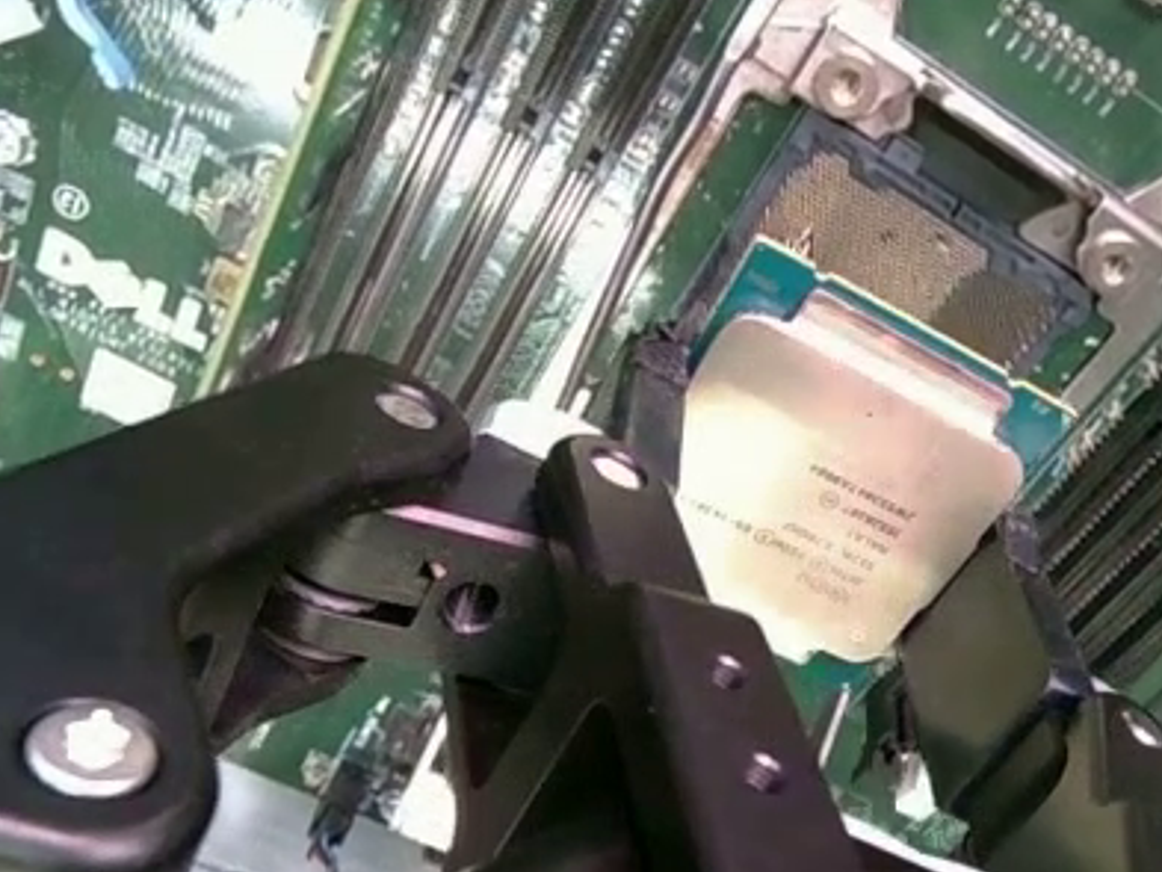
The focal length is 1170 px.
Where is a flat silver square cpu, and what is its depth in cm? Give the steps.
Location: (864, 456)
Edge pixels: (683, 391), (968, 554)
Apparent span = √((968 − 683)² + (554 − 391)²) = 328 px
Real span ≈ 4.3 cm
Depth = focal length × real span ÷ apparent span = 1170 × 4.3 ÷ 328 = 15.3 cm
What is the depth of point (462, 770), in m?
0.107
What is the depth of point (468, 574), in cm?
10.5
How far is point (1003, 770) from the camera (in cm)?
13.0
